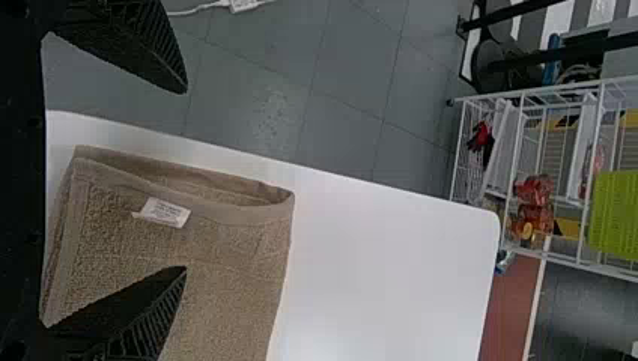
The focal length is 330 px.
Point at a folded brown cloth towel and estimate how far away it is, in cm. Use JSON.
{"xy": [232, 254], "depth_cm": 26.4}
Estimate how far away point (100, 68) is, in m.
0.88
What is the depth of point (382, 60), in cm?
145.4
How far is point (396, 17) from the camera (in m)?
1.48
